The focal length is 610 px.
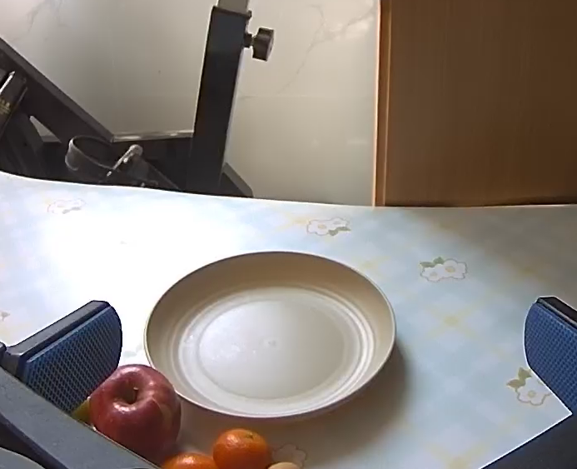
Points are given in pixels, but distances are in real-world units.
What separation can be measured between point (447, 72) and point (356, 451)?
1.318 feet

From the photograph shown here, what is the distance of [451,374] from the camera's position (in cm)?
46.0

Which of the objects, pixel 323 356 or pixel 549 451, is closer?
pixel 549 451

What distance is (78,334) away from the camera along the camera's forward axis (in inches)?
4.50

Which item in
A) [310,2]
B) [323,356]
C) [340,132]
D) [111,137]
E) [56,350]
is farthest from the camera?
[340,132]

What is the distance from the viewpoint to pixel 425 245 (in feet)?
1.993

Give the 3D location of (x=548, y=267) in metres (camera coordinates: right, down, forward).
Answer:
(0.247, 0.036, 0.560)

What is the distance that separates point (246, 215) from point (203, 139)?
1.370ft

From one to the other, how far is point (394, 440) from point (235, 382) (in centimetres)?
12.6

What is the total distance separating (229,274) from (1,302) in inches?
8.79

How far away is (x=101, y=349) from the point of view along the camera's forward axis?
0.402ft

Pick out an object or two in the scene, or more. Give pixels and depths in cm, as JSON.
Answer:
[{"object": "apple", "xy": [136, 410], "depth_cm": 37.5}, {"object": "plate", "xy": [269, 347], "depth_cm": 49.2}]

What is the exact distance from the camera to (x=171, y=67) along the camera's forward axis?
129.3 centimetres

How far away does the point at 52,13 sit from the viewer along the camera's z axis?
1.262m

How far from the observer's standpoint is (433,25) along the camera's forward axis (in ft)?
1.953

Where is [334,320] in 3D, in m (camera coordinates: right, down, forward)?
(0.037, 0.071, 0.512)

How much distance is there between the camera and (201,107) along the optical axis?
3.359 feet

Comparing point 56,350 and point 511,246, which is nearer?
point 56,350
